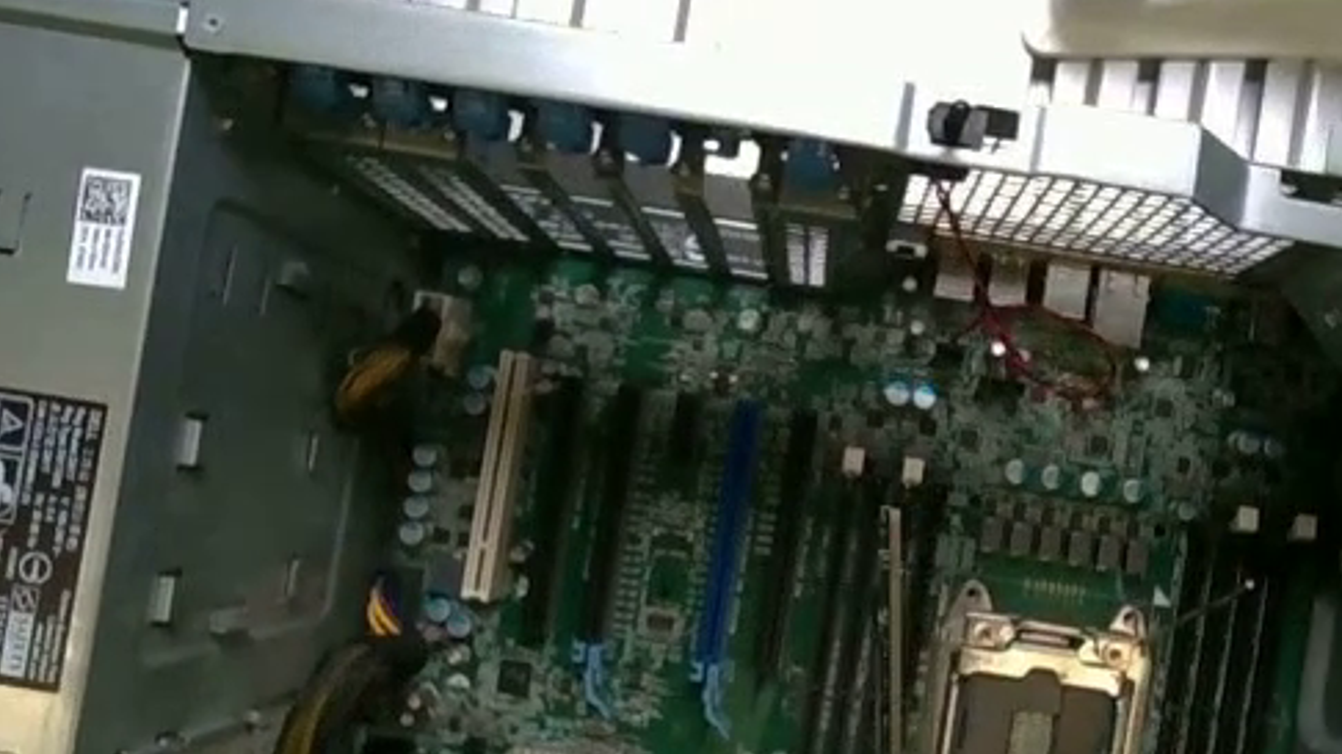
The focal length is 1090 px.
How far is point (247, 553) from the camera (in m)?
0.298
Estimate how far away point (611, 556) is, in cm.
38.0
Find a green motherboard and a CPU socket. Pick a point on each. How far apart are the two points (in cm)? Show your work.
Green motherboard: at (661, 689), depth ≈ 38.4 cm
CPU socket: at (1042, 697), depth ≈ 38.1 cm
Offset in the image plane ≈ 13.4 cm
Depth offset = 38.4 − 38.1 = 0.3 cm
Distance = √(offset in the image plane² + depth offset²) = √(13.4² + 0.3²) = 13.4 cm
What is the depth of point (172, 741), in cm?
27.2
